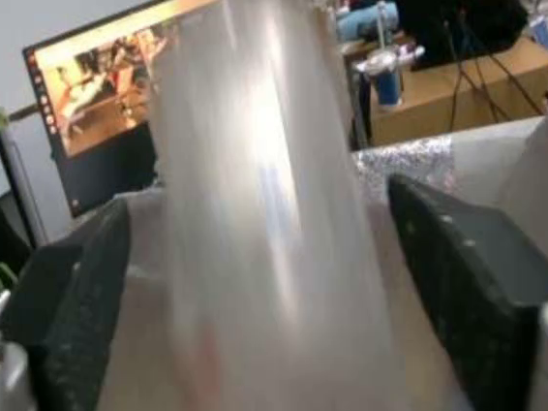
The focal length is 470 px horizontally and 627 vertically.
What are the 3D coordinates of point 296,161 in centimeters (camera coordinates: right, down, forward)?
(0.5, -0.8, 11.2)

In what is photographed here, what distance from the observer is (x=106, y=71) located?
4.037 ft

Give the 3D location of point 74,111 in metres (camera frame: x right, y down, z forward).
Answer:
(-0.534, -0.187, 1.199)

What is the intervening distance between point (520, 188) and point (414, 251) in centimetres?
18.2

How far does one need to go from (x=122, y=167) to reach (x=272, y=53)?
1242mm

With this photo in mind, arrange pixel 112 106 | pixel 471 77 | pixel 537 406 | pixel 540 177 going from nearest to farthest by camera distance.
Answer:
pixel 537 406 < pixel 540 177 < pixel 112 106 < pixel 471 77

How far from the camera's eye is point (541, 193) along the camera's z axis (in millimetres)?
266

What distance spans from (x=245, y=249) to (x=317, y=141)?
26 millimetres

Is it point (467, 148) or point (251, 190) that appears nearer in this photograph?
point (251, 190)

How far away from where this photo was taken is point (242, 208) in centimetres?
11.0

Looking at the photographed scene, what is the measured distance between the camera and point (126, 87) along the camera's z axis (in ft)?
4.133

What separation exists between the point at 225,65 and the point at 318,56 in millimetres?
25

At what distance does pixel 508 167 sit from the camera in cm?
27.2

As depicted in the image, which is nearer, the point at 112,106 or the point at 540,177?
the point at 540,177

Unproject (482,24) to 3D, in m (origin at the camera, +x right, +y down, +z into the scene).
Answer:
(0.660, -0.434, 1.568)

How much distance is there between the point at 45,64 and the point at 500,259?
126.7cm

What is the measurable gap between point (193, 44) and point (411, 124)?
1.384 meters

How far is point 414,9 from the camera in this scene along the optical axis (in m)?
1.646

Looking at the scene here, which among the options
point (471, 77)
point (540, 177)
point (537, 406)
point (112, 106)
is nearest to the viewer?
point (537, 406)

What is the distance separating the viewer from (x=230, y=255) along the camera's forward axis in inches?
4.38

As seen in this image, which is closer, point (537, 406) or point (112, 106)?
point (537, 406)

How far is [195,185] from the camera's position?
0.113m

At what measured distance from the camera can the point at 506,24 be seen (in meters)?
1.551
